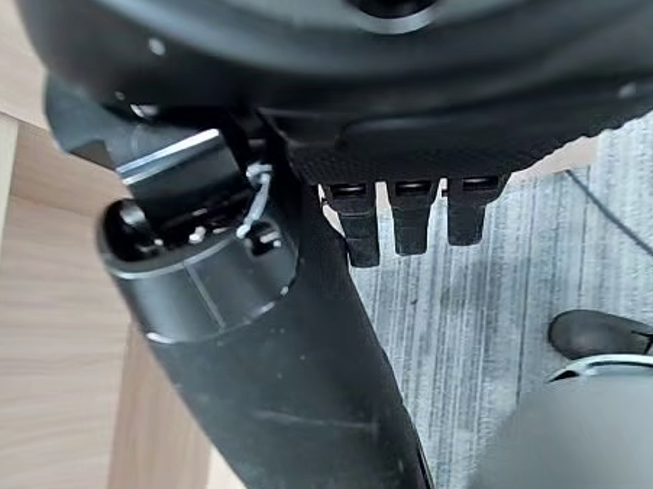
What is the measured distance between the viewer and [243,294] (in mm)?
66

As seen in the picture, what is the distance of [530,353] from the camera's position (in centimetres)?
54.3

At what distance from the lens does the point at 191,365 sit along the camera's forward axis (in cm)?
7.1

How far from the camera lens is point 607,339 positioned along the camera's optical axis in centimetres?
48.1

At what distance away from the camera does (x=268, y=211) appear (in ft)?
0.216

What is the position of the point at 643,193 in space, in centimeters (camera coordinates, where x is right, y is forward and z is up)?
(38.6, 52.2, 6.3)

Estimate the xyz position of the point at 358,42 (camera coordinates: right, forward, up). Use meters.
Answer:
(0.004, 0.050, 0.021)

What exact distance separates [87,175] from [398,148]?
1.662ft

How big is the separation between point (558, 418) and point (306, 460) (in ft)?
0.249

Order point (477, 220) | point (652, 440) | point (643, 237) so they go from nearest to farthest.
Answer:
point (652, 440) → point (477, 220) → point (643, 237)

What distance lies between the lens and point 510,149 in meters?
0.068

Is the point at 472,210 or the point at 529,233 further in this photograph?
the point at 529,233

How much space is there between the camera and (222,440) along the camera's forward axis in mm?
82

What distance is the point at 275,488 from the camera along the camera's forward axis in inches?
3.49

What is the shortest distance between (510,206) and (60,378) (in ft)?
2.239

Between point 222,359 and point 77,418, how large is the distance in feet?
2.450

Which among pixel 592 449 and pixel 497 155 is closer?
pixel 497 155

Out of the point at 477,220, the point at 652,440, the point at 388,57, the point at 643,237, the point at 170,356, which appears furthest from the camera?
the point at 643,237

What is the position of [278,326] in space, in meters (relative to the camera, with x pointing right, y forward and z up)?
(-0.008, 0.071, -0.013)

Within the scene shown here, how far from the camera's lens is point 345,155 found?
0.226 feet

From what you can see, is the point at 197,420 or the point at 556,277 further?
the point at 556,277

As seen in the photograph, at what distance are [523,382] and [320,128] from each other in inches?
22.66

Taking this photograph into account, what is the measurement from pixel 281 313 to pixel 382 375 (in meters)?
0.037
